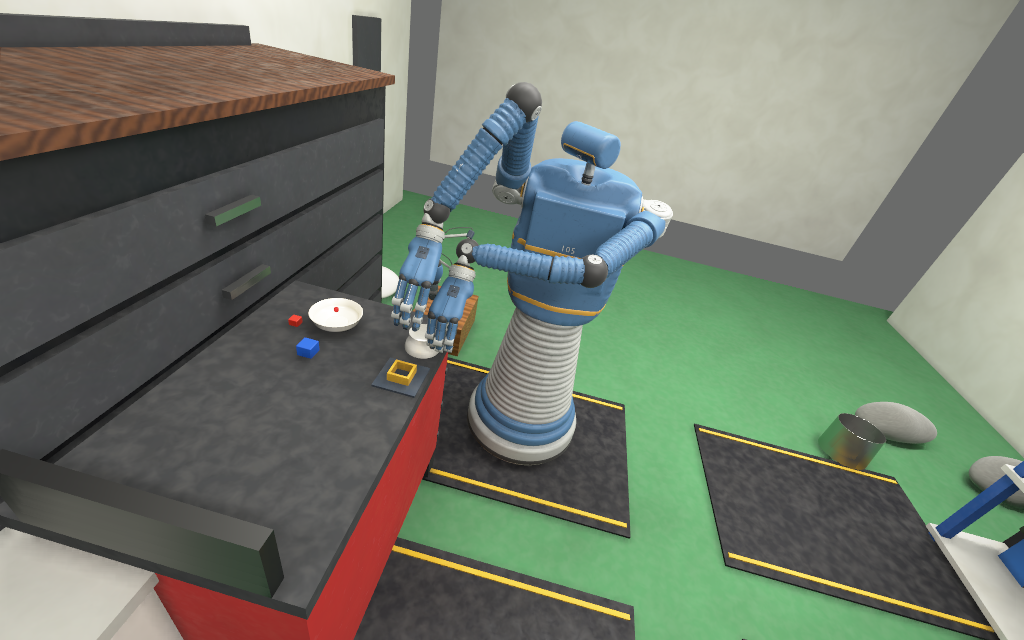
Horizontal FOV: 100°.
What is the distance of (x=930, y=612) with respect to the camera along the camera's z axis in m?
1.99

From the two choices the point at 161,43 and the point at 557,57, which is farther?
the point at 557,57

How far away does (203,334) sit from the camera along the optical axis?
1.40 meters

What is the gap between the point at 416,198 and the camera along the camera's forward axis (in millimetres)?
5056

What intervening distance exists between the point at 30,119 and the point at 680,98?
5939 millimetres

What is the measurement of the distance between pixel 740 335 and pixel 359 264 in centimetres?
320.9

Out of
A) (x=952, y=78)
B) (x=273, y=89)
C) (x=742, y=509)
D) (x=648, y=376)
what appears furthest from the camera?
(x=952, y=78)

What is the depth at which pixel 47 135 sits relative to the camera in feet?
2.76

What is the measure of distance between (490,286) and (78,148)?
9.465ft

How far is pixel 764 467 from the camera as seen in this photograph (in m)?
2.56

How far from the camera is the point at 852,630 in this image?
1887 millimetres

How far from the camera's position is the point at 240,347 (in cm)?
138.8

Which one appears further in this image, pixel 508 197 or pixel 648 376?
pixel 648 376

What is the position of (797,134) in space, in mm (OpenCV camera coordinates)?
(3516, -2284, 5368)

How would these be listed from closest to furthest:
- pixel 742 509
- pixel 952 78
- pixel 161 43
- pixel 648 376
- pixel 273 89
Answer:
1. pixel 273 89
2. pixel 161 43
3. pixel 742 509
4. pixel 648 376
5. pixel 952 78

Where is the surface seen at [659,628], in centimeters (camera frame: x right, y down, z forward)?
(59.2, 123.9, 175.1)

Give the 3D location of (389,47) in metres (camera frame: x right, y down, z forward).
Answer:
(-1.055, -2.346, 3.753)

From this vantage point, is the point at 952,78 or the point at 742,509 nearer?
the point at 742,509

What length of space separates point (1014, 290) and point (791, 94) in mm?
3046

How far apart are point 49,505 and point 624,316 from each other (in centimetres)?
345.4

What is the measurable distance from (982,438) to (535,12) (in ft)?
19.36

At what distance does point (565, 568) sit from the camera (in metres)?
1.88

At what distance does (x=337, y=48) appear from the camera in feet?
9.95
